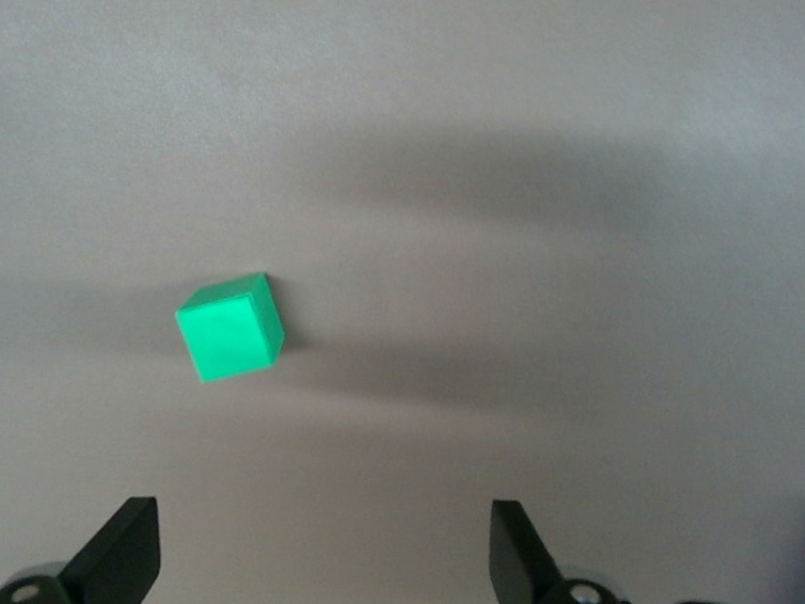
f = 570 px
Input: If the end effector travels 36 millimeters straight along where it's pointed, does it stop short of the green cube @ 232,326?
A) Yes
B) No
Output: A) Yes
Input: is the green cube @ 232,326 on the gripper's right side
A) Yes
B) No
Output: B) No
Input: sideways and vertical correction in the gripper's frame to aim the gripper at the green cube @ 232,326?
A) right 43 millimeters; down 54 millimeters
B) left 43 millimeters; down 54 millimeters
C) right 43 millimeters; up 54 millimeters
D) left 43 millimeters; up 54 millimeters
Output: D) left 43 millimeters; up 54 millimeters
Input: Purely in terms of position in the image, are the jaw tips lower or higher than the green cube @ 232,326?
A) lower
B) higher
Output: A) lower
